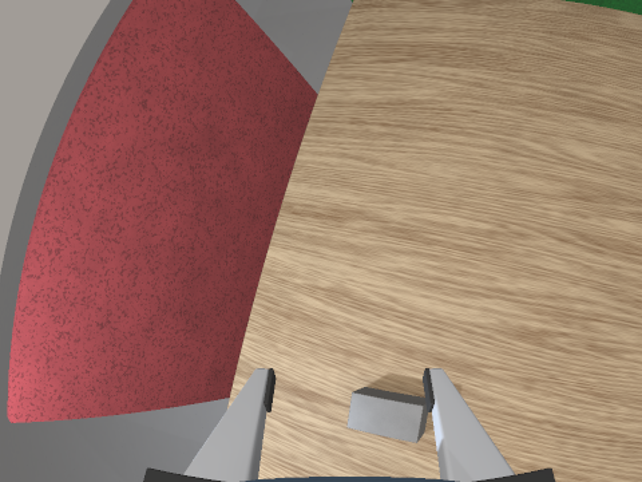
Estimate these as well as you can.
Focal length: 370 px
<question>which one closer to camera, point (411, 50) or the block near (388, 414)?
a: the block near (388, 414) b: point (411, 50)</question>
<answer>a</answer>
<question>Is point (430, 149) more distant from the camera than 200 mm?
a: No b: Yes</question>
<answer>b</answer>
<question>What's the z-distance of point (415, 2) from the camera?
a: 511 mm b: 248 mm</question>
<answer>a</answer>
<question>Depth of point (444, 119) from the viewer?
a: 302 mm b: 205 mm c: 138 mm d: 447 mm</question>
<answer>d</answer>
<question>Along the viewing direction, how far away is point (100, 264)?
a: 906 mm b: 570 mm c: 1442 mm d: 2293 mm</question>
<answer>b</answer>
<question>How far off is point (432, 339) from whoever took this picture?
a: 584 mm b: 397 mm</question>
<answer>b</answer>
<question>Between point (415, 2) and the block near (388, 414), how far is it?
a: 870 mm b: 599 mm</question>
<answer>b</answer>
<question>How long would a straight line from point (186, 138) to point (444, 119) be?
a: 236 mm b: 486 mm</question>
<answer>b</answer>
